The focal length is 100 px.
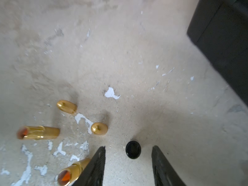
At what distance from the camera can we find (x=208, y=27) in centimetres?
18.0

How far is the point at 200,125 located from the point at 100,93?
0.628 feet

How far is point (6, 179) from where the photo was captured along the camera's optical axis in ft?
0.589

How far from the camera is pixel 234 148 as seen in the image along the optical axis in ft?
0.518

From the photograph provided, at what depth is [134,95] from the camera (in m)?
0.205

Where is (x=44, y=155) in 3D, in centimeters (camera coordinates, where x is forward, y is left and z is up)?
(18.6, 13.8, -10.1)

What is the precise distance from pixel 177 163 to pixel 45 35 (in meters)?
0.405

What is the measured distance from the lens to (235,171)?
0.487 feet

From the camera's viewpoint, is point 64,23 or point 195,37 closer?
point 195,37

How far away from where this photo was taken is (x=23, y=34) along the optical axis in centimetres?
29.9

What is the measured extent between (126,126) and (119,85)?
7.8 centimetres

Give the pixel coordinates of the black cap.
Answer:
[133,150]

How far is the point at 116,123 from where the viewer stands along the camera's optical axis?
0.191 metres

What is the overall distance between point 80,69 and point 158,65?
0.173 meters

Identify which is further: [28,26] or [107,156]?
[28,26]

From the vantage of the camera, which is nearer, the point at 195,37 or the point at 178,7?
the point at 195,37

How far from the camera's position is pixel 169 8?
0.279m

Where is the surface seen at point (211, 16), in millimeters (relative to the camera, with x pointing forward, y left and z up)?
(166, -145, 117)
